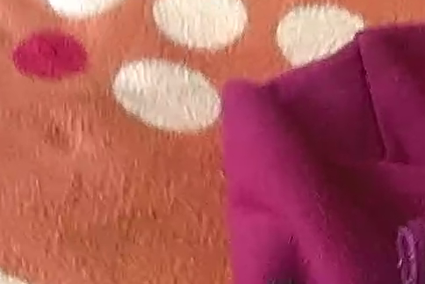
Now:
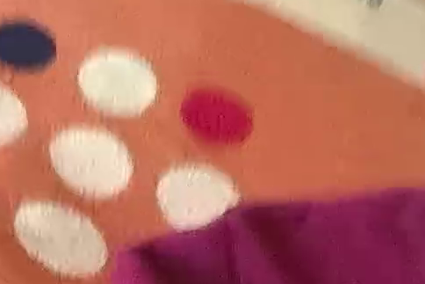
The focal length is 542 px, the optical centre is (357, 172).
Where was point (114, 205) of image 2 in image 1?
[227, 52]
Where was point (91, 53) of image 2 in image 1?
out of view
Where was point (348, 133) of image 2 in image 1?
out of view
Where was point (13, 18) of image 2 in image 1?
out of view
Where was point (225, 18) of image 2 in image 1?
out of view
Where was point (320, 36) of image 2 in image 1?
out of view
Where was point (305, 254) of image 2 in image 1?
out of view
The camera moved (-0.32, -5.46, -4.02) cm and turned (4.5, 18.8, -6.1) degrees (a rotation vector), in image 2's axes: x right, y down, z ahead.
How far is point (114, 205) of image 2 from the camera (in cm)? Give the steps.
Match in image 1: (227, 52)
Lens distortion: too large to triangulate
Estimated depth ~ 22.4 cm
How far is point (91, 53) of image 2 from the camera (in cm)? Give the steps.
Match in image 1: out of view, so can't triangulate
Estimated depth ~ 23.5 cm
